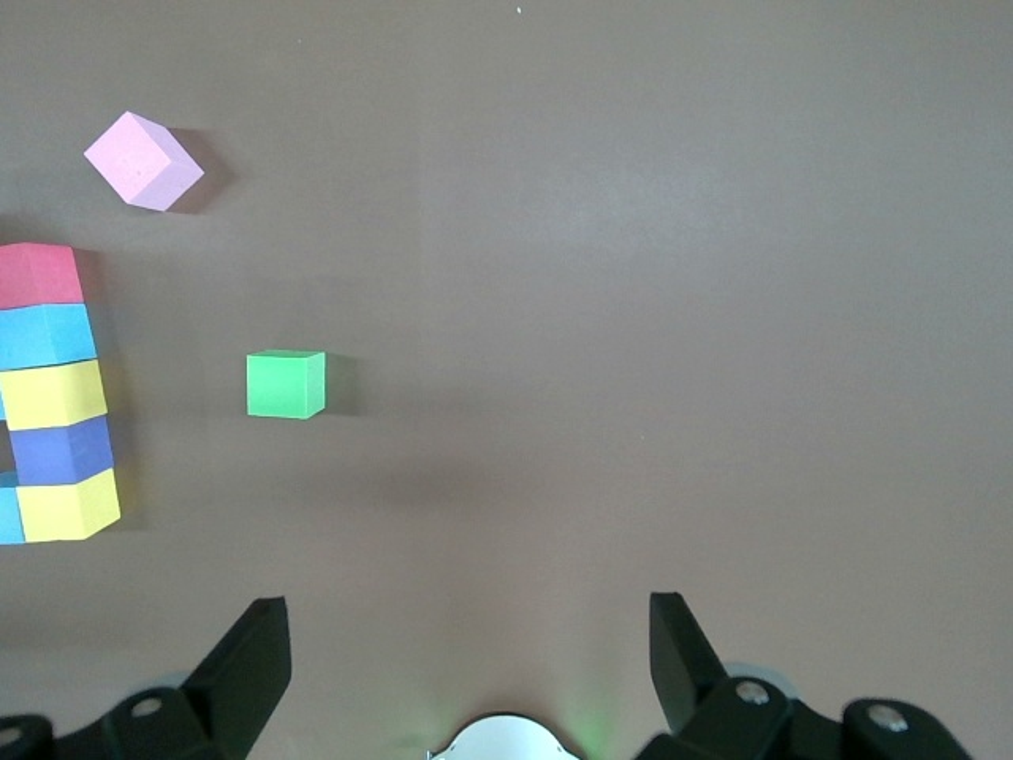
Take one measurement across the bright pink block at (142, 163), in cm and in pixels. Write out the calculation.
Physical size: about 7.6 cm
Edges: (116, 190), (171, 135)
Size in the image = sqrt((171 - 116)^2 + (190 - 135)^2) = 78 px
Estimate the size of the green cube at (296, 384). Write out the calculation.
Physical size: about 7.5 cm
Edges: (247, 384), (325, 384)
Size in the image = 325 - 247 = 78 px
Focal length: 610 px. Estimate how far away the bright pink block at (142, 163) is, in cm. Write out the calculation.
Depth = focal length * physical size / size in the image = 610 * 7.6 / 78 = 59.4 cm
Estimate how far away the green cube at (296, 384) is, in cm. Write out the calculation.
Depth = focal length * physical size / size in the image = 610 * 7.5 / 78 = 58.7 cm
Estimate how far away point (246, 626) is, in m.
0.13
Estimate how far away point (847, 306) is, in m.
0.64
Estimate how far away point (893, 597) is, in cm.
69.0
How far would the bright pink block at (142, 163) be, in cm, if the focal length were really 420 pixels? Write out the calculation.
Depth = focal length * physical size / size in the image = 420 * 7.6 / 78 = 40.9 cm
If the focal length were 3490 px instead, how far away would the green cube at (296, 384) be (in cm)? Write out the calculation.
Depth = focal length * physical size / size in the image = 3490 * 7.5 / 78 = 335.6 cm
